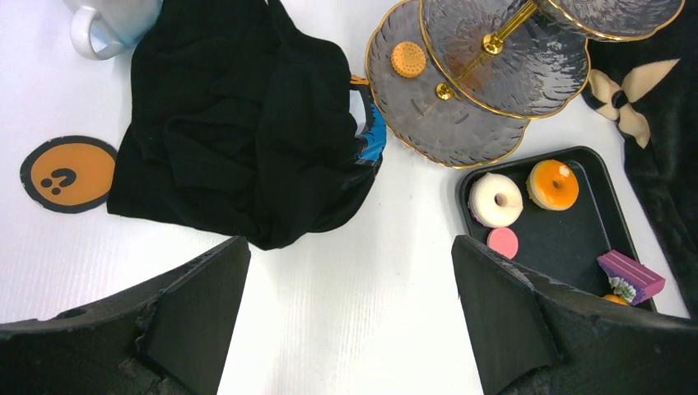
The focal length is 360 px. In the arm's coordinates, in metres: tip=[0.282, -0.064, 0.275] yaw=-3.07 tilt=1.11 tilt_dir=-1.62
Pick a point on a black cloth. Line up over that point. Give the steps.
Black cloth: at (240, 147)
Going straight down, the gripper lands at: (299, 264)
Gap right in the picture ≈ -0.066 m
Gap up in the picture ≈ 0.114 m
Picture right, in the arm's axes = (cos(yaw), sin(yaw)) = (cos(-3.07), sin(-3.07)) = (-0.997, -0.072)
Picture up, in the arm's axes = (-sin(yaw), cos(yaw)) = (0.072, -0.997)
Move = gap right × picture right + gap up × picture up = -0.066 × (-0.997, -0.072) + 0.114 × (0.072, -0.997) = (0.074, -0.109) m
Target = tip + move = (0.282, -0.064) + (0.074, -0.109) = (0.356, -0.173) m
Distance to move = √(0.074² + (-0.109)²) = 0.132 m
Lined up before moving (within 0.02 m)? 0.132 ≥ 0.02, so no
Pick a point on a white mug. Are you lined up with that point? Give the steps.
White mug: at (117, 20)
Going straight down, the gripper lands at: (299, 264)
Gap right in the picture ≈ -0.190 m
Gap up in the picture ≈ 0.235 m
Picture right, in the arm's axes = (cos(yaw), sin(yaw)) = (cos(-3.07), sin(-3.07)) = (-0.997, -0.072)
Picture up, in the arm's axes = (-sin(yaw), cos(yaw)) = (0.072, -0.997)
Move = gap right × picture right + gap up × picture up = -0.190 × (-0.997, -0.072) + 0.235 × (0.072, -0.997) = (0.206, -0.221) m
Target = tip + move = (0.282, -0.064) + (0.206, -0.221) = (0.488, -0.285) m
Distance to move = √(0.206² + (-0.221)²) = 0.302 m
Lined up (within 0.02 m)? 0.302 ≥ 0.02, so no
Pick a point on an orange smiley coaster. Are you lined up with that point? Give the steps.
Orange smiley coaster: at (66, 170)
Going straight down, the gripper lands at: (299, 264)
Gap right in the picture ≈ -0.243 m
Gap up in the picture ≈ 0.096 m
Picture right, in the arm's axes = (cos(yaw), sin(yaw)) = (cos(-3.07), sin(-3.07)) = (-0.997, -0.072)
Picture up, in the arm's axes = (-sin(yaw), cos(yaw)) = (0.072, -0.997)
Move = gap right × picture right + gap up × picture up = -0.243 × (-0.997, -0.072) + 0.096 × (0.072, -0.997) = (0.249, -0.078) m
Target = tip + move = (0.282, -0.064) + (0.249, -0.078) = (0.531, -0.142) m
Distance to move = √(0.249² + (-0.078)²) = 0.261 m
Lined up (within 0.02 m)? 0.261 ≥ 0.02, so no
